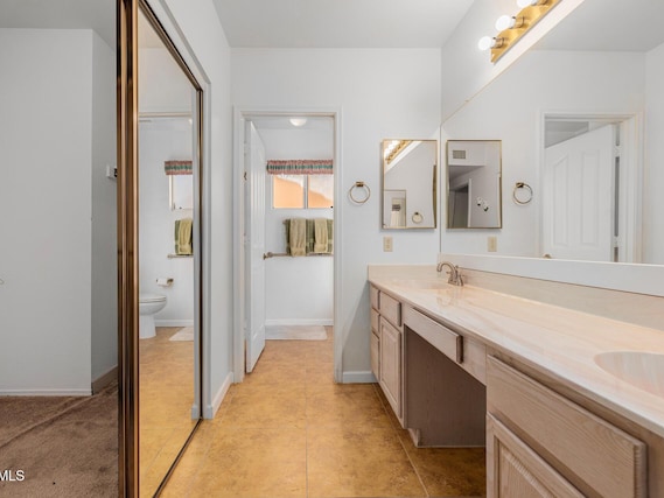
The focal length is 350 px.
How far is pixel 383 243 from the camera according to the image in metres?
2.63

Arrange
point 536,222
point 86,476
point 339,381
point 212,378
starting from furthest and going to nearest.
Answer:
point 339,381 → point 212,378 → point 536,222 → point 86,476

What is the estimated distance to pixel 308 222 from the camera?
14.0 feet

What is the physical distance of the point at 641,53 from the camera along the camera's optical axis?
3.67 feet

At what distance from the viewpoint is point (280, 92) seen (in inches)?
101

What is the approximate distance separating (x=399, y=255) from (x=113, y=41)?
207 cm

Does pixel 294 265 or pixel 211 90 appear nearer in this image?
pixel 211 90

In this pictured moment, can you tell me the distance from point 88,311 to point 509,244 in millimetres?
1825

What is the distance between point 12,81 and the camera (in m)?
0.72

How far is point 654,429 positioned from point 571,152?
1.17m

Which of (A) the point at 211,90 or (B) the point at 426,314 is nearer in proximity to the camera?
(B) the point at 426,314

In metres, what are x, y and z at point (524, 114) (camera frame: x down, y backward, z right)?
(-0.62, -1.69, 0.89)

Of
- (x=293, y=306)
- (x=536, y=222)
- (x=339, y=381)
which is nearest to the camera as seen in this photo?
(x=536, y=222)

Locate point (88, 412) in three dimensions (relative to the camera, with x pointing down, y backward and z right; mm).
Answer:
(503, -1055, -752)

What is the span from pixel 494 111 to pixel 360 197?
3.27 feet

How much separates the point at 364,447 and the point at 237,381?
45.2 inches

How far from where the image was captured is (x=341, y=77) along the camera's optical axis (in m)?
2.60

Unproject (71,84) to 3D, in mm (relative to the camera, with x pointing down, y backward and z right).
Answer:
(-436, -906, -691)

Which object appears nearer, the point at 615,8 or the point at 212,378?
the point at 615,8

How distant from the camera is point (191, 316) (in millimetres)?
1846

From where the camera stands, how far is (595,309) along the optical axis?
129cm

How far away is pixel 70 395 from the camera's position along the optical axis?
935mm

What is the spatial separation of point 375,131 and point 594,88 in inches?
58.8
